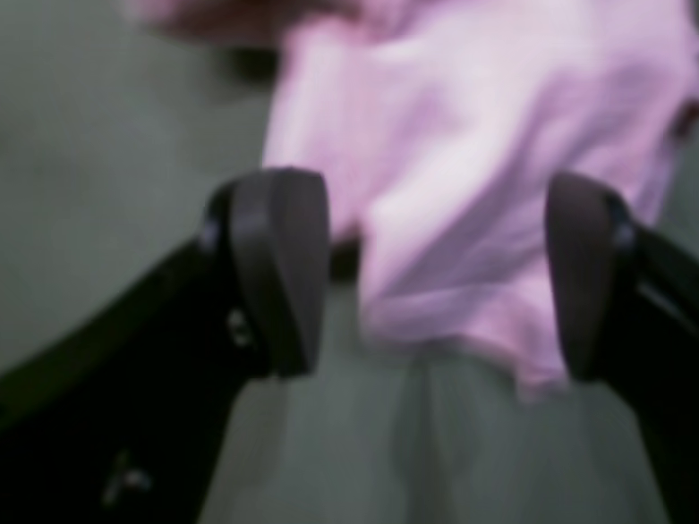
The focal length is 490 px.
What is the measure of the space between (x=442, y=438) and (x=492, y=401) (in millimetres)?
25

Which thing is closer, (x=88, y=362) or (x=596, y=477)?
(x=88, y=362)

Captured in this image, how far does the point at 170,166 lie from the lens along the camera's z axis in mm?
223

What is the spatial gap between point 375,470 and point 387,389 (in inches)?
1.29

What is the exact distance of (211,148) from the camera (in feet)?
0.726

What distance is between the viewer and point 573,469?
0.190 m

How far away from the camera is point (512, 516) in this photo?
19.3 cm

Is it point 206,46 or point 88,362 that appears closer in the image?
point 88,362

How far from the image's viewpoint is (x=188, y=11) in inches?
7.80

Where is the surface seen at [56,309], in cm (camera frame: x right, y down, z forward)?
(-11.8, 1.9, 22.7)

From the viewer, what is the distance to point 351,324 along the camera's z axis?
20.8cm

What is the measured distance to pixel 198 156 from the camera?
22.2 cm

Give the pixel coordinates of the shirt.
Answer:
(478, 188)

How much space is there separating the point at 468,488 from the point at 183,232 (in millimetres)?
159

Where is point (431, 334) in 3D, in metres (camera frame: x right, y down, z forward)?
(0.034, 0.030, 0.200)

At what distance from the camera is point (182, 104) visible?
0.224 metres

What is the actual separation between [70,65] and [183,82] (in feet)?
0.161
